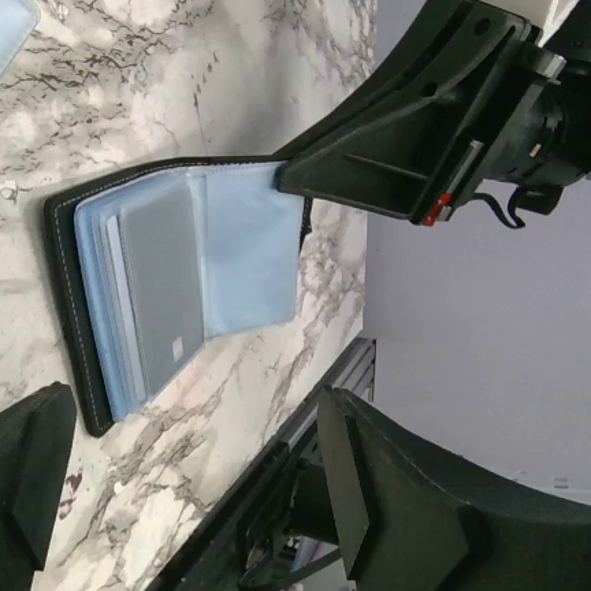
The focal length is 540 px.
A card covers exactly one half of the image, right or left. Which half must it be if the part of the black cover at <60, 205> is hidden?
left
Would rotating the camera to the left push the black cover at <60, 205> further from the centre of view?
no
